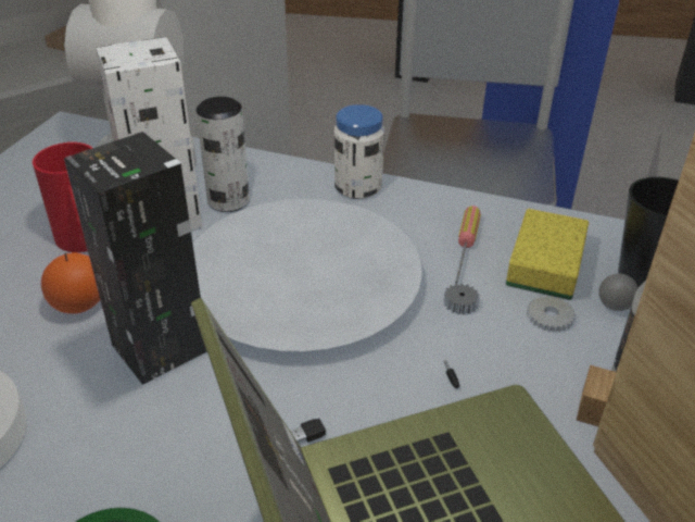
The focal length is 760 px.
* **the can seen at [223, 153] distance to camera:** 88.2 cm.
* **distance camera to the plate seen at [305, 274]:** 83.8 cm.
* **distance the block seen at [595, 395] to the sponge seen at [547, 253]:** 19.9 cm.
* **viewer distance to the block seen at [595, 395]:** 66.6 cm.
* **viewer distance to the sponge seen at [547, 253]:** 82.2 cm.
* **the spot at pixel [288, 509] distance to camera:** 41.9 cm.
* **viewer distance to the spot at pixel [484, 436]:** 65.7 cm.
